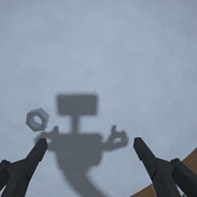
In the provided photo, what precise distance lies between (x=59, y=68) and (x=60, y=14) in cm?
8.4

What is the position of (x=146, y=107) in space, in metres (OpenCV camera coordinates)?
(0.078, 0.013, 0.204)

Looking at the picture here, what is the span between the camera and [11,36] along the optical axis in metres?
0.158

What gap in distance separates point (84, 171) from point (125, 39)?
244 mm

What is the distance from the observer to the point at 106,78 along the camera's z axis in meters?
0.188

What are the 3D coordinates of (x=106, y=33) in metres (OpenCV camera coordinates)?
(0.012, -0.095, 0.173)

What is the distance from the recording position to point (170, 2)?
16.5cm

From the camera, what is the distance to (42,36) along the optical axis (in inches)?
6.52

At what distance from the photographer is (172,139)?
0.225 metres

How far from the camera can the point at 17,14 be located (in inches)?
5.95

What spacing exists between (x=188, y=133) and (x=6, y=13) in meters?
0.416

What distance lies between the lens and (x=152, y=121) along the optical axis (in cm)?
21.1

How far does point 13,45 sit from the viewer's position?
16.3 cm

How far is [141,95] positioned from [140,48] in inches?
2.89

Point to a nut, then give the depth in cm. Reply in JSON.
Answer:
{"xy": [33, 123], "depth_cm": 18.6}
